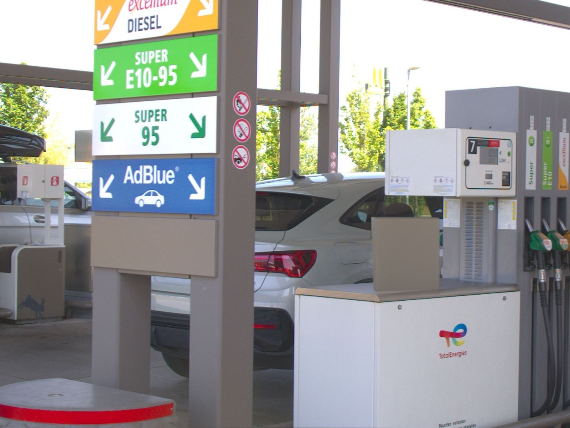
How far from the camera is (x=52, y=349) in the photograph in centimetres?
1089

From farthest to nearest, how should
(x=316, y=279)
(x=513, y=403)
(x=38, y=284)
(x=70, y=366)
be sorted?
(x=38, y=284) → (x=70, y=366) → (x=316, y=279) → (x=513, y=403)

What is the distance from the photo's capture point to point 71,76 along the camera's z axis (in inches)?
502

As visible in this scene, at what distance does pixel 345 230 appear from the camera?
8.06 metres

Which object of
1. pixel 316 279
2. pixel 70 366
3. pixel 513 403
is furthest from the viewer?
pixel 70 366

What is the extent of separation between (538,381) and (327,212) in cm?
186

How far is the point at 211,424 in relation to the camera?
16.4 ft

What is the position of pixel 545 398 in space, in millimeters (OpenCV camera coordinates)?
(1488, 1049, 6969)

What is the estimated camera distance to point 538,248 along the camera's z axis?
6858 mm

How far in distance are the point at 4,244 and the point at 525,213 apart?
342 inches

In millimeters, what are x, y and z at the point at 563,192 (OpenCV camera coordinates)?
(1599, -126, 7003)

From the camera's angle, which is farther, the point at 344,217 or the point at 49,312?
the point at 49,312

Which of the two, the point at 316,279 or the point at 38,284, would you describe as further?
the point at 38,284

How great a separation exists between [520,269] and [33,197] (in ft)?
24.1

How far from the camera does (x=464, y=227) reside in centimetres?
709

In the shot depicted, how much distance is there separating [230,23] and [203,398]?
1521mm

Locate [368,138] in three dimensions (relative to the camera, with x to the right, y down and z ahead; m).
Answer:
(2.75, -2.45, 40.14)

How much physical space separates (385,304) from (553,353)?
140cm

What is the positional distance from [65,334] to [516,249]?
620 cm

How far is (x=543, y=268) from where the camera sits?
6.81m

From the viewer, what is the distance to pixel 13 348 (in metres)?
10.9

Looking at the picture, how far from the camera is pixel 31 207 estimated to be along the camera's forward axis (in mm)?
14501
